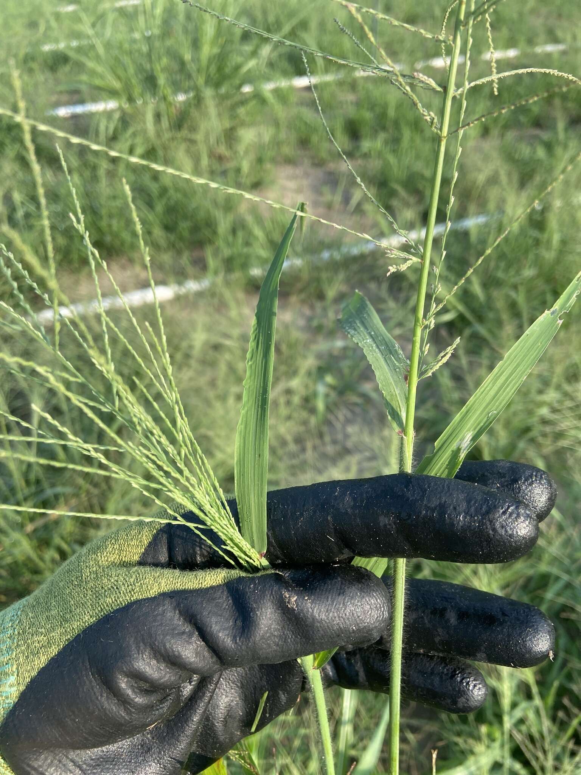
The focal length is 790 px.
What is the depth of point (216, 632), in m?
0.199
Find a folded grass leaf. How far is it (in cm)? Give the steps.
Position in the image: (259, 408)
Edges: (259, 553), (299, 206)
Apparent size = sqrt((299 - 259)^2 + (553 - 206)^2) = 349 px
Actual size: about 8.5 cm
Distance = focal length * actual size / apparent size = 790 * 8.5 / 349 = 19.2 cm
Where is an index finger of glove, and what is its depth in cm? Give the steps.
Position in the image: (389, 519)
Edges: (147, 547), (553, 501)
Apparent size = sqrt((553 - 147)^2 + (547 - 501)^2) = 409 px
Actual size: about 9.9 cm
Distance = focal length * actual size / apparent size = 790 * 9.9 / 409 = 19.1 cm
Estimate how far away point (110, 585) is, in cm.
21.4
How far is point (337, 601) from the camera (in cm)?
19.4
